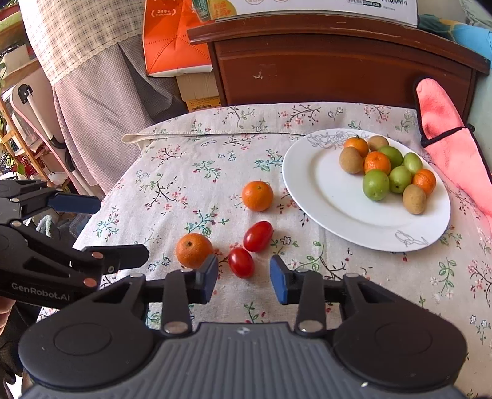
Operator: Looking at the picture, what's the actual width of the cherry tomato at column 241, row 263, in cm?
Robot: 1.9 cm
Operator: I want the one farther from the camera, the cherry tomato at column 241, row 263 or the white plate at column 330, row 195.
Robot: The white plate
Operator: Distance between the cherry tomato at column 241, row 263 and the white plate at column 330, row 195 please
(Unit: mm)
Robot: 115 mm
